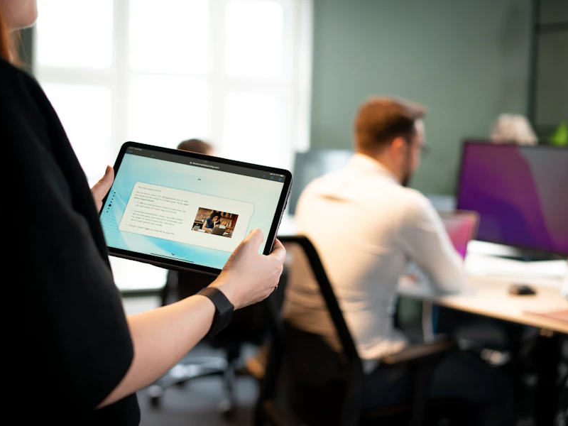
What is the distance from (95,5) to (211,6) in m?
0.75

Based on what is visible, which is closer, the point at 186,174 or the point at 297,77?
the point at 186,174

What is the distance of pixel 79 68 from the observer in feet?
13.1

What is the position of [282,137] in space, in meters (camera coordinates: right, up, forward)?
(-0.01, 0.54, 4.66)

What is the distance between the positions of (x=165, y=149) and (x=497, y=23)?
5086 mm

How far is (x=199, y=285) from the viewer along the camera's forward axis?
2.57m

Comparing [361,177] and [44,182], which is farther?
[361,177]

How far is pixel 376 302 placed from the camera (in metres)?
1.96

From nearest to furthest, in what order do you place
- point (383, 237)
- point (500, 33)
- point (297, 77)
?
point (383, 237), point (297, 77), point (500, 33)

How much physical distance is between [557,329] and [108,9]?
10.8 feet

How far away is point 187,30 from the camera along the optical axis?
4.27 meters

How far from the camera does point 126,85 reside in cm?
413

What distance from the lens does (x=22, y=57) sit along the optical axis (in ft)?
12.1

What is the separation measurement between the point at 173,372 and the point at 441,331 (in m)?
1.46

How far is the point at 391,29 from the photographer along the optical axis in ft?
16.1

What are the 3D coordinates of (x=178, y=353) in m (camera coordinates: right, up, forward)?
(-0.11, -0.15, 0.69)

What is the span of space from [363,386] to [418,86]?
3.67m

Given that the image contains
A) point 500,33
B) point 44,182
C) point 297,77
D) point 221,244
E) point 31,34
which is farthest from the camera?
point 500,33

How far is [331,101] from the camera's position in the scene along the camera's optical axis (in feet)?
15.4

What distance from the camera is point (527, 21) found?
564 centimetres

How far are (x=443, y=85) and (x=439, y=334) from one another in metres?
2.48

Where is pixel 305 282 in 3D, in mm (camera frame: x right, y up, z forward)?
(66, -211, 1981)

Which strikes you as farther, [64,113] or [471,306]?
[64,113]
